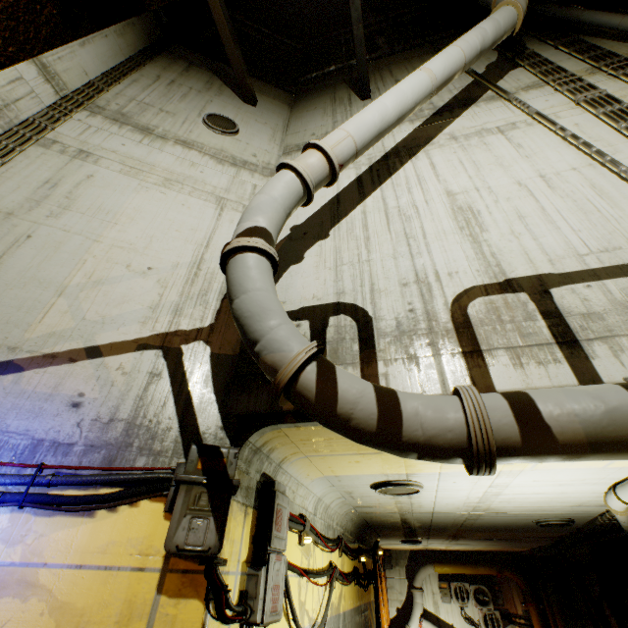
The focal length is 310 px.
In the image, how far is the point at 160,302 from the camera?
398 centimetres

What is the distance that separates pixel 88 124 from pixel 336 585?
32.7ft

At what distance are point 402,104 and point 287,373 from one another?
455 cm

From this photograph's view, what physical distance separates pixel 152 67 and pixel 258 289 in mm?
8465

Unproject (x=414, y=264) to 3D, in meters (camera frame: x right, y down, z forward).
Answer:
(1.33, -0.65, 4.14)

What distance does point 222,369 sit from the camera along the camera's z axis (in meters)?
3.74

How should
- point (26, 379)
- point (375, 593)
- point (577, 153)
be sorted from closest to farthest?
1. point (26, 379)
2. point (577, 153)
3. point (375, 593)

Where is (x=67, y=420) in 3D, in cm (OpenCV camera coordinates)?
(-228, 99, 291)

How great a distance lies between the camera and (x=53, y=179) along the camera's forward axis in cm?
458

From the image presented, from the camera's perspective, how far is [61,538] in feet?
8.02

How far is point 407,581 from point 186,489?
18.5m

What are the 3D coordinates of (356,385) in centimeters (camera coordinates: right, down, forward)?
(35, 58, 254)

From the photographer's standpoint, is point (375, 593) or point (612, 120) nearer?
point (612, 120)

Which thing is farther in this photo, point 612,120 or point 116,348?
point 612,120

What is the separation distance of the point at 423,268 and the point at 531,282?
1.18 meters

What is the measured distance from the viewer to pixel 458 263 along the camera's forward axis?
396cm

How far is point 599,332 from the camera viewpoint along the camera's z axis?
2.98m

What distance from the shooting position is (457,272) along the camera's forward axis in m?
3.88

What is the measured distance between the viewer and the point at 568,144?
4934 millimetres

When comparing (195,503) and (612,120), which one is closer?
(195,503)

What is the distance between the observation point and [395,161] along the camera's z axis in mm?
5969

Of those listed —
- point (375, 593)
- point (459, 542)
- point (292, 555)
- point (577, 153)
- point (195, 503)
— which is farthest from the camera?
point (459, 542)

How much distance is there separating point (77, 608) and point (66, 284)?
3.10m
